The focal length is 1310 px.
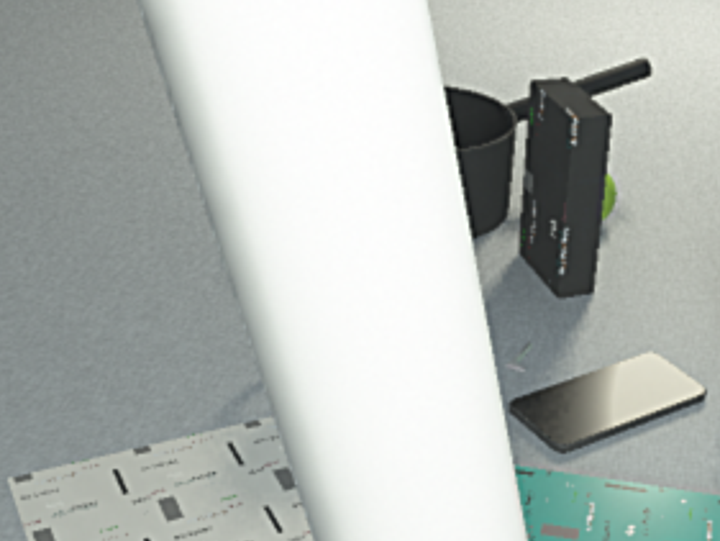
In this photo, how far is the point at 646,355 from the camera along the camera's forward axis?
1060 millimetres

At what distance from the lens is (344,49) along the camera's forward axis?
304mm

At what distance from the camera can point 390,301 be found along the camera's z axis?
1.117ft

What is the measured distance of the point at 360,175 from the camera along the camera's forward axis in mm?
320
